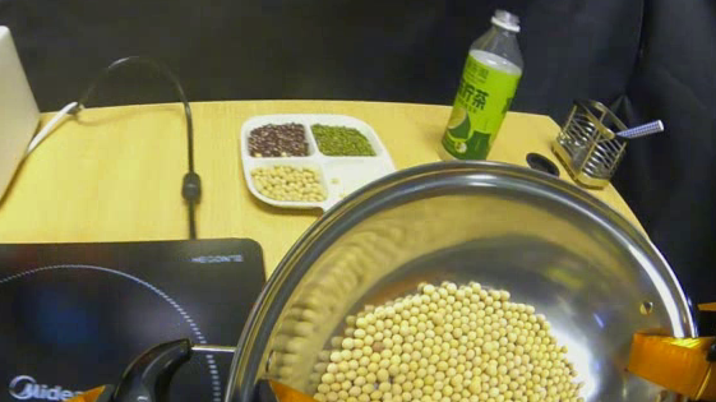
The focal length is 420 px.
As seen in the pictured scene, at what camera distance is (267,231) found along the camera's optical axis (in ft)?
1.098

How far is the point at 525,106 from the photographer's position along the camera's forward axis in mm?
736

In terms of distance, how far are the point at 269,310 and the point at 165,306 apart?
111mm

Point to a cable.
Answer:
(188,134)

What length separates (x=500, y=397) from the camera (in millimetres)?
196

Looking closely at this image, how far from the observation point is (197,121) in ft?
1.441

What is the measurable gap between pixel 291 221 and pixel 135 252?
144 millimetres

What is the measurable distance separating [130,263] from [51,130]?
29.8 cm

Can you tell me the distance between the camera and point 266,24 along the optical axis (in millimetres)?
493

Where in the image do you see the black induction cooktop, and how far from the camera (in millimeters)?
(22, 326), 168 millimeters

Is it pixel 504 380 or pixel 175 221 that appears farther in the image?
pixel 175 221

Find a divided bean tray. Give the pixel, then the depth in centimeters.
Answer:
(309,160), 39.5 centimeters

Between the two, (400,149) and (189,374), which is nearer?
(189,374)

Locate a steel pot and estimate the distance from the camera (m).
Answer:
(532,236), 0.234 m

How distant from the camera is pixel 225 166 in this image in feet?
1.268

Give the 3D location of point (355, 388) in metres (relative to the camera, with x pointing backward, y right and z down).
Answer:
(-0.182, 0.006, 0.102)

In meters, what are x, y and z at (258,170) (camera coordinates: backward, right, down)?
(-0.373, -0.092, -0.033)

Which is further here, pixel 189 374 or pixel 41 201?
pixel 41 201

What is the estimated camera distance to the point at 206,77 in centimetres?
51.6

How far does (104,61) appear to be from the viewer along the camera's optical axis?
43.9 cm

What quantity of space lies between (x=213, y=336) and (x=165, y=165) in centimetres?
23.8
